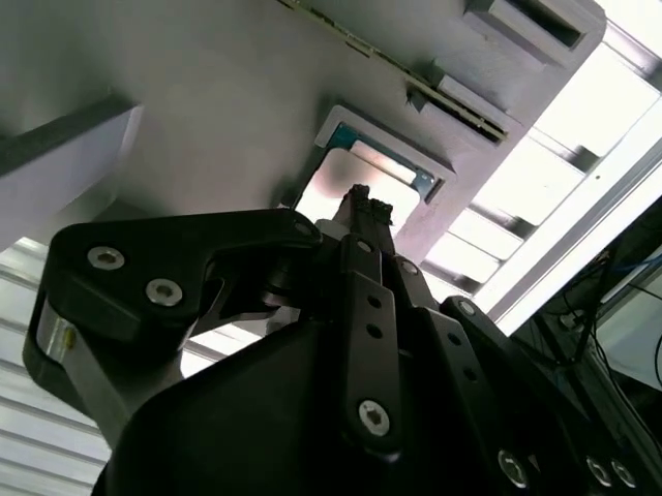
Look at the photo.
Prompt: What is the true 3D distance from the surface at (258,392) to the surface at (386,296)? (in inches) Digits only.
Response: 1.7

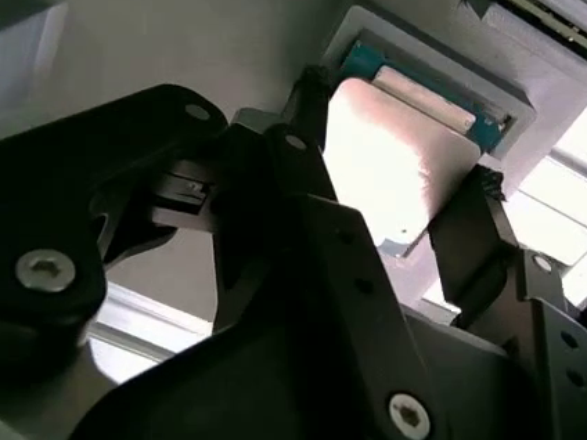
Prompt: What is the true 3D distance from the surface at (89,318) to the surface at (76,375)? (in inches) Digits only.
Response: 0.3

